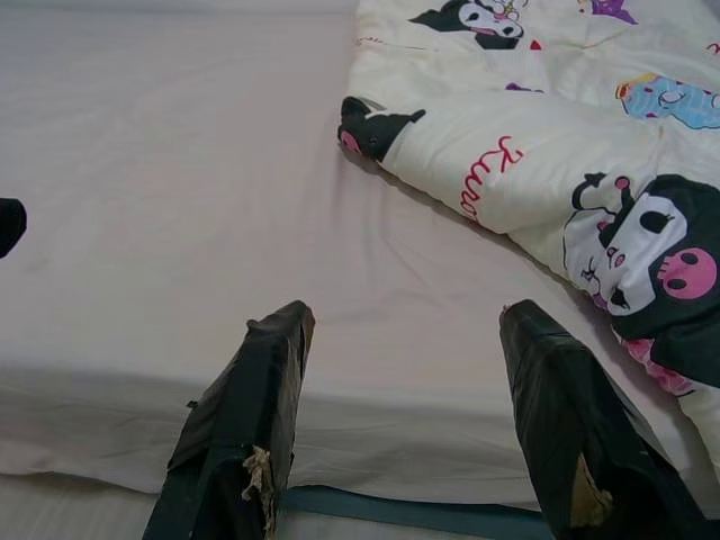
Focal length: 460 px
Prompt: how far the surface at <341, 267> from the surface at <352, 38>
Report lengths in millimeters. A rough figure will do. Digits only.
Response: 577

Prompt: how far the surface at <178, 381> from the surface at <237, 420>
Report lengths in millimeters. A rough figure will do. Digits only.
Response: 409

Prompt: how far the surface at <348, 288> from the surface at <656, 224>
Report lengths in millimeters. A rough figure will do. Digits only.
Response: 279

Prompt: I want the depth gap: how far behind the surface at <348, 288> is the surface at <352, 38> in millimeters? A rough figure will do. Digits only.
Response: 395

